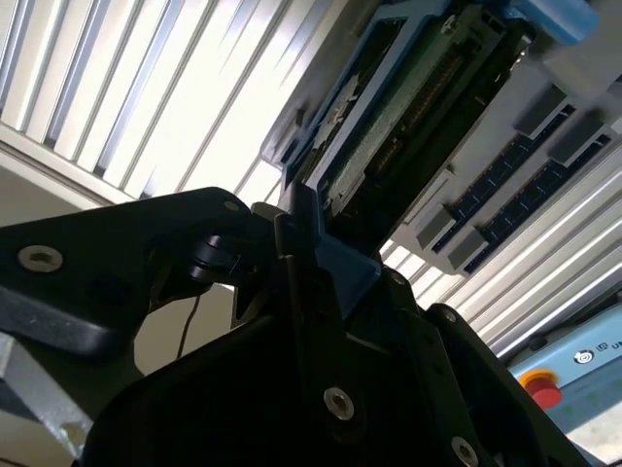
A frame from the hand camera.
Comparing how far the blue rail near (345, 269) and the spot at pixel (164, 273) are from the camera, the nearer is the spot at pixel (164, 273).
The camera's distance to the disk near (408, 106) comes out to 5 inches.
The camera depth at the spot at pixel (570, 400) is 16 inches.
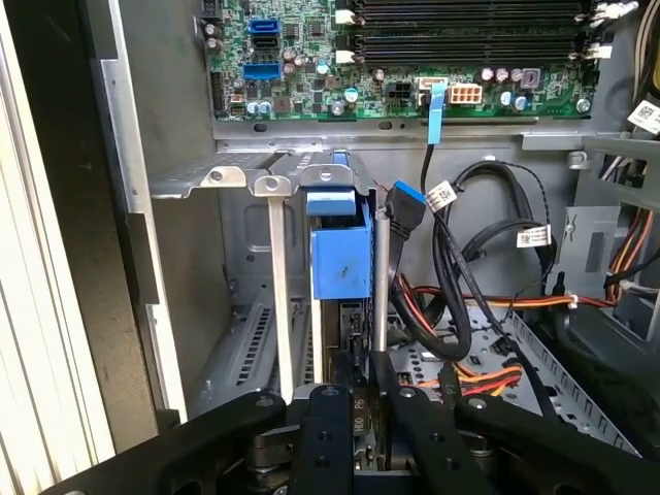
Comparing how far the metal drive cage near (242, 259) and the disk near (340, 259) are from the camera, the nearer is the disk.
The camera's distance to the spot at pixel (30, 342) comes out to 14 inches.
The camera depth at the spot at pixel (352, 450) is 3 inches.
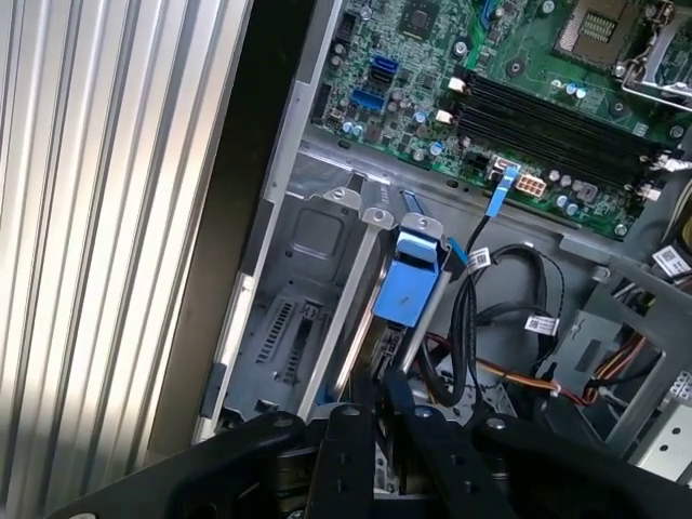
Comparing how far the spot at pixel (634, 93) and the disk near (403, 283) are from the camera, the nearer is the disk near (403, 283).
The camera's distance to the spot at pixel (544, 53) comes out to 11 inches.
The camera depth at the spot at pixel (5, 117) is 13 inches.
